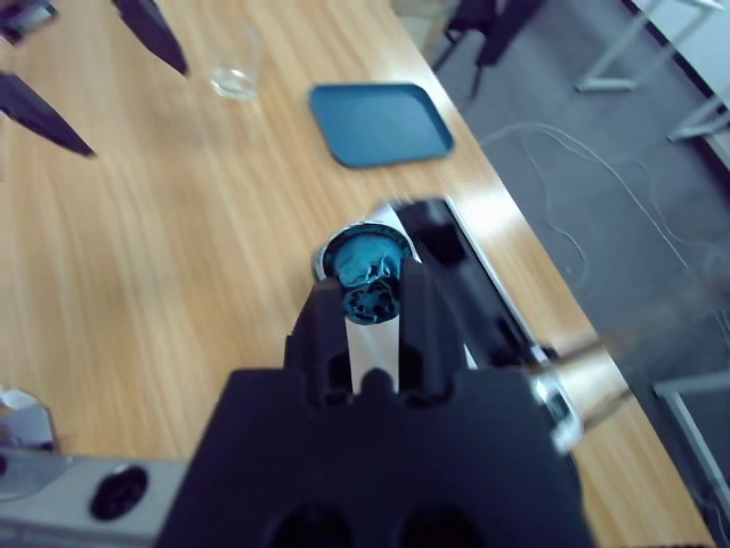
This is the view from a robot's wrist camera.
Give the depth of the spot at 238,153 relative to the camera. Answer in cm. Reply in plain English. Somewhere near 48.2 cm.
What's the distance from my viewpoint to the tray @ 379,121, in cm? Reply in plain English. Around 59.0 cm.
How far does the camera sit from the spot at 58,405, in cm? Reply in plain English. About 31.4 cm.
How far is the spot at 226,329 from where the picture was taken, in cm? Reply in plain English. That's 38.7 cm.
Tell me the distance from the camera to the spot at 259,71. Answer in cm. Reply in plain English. Looks like 55.2 cm.
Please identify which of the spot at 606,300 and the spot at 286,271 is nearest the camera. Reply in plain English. Closer: the spot at 286,271
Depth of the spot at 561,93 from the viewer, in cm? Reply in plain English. I'd say 238.4 cm.
